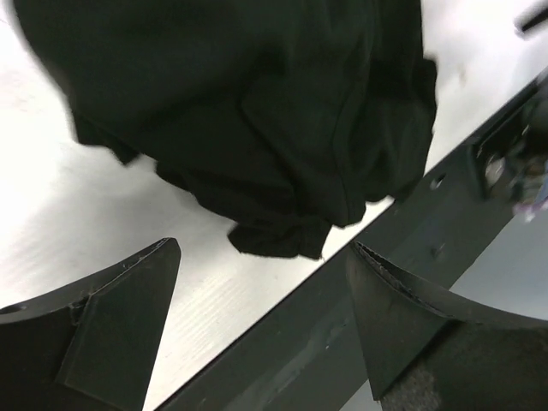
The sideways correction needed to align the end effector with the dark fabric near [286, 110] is 11 mm right.
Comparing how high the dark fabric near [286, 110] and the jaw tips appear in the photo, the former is higher.
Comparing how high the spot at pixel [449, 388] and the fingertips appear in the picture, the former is lower.
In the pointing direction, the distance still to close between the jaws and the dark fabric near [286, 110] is 65 mm.
